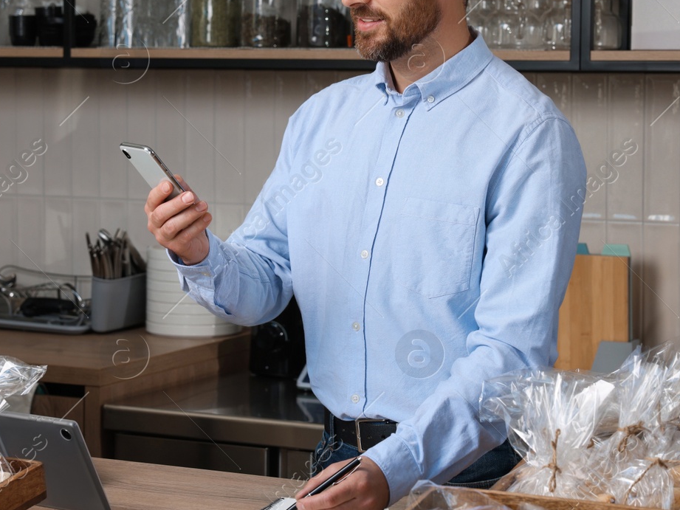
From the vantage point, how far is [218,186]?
10.6 feet

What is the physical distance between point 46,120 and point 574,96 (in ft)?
4.78

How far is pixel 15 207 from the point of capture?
11.2 feet

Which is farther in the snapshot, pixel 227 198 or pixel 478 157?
pixel 227 198

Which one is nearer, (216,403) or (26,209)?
(216,403)

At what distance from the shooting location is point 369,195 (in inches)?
69.6

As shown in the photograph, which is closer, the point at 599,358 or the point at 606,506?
the point at 606,506

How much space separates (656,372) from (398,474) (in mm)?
316

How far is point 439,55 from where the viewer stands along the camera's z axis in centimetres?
175

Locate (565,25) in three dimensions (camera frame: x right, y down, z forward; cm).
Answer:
(49, -50, 263)

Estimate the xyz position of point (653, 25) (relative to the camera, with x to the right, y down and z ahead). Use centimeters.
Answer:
(65, -48, 256)

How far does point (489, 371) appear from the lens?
1.50m

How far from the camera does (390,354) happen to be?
1.73m

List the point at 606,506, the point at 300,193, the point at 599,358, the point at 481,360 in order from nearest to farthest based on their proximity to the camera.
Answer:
the point at 606,506 < the point at 481,360 < the point at 300,193 < the point at 599,358

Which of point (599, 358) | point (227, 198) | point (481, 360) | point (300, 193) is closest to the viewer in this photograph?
point (481, 360)

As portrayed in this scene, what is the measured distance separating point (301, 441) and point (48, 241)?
1.21 m

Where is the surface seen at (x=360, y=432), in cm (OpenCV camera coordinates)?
(3, 25, 173)

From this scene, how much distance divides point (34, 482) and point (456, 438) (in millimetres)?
500

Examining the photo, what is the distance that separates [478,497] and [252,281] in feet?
2.23

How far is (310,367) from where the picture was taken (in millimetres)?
1843

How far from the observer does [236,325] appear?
3.10 metres

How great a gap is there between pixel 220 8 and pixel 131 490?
1.60 meters

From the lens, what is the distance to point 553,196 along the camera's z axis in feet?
5.25
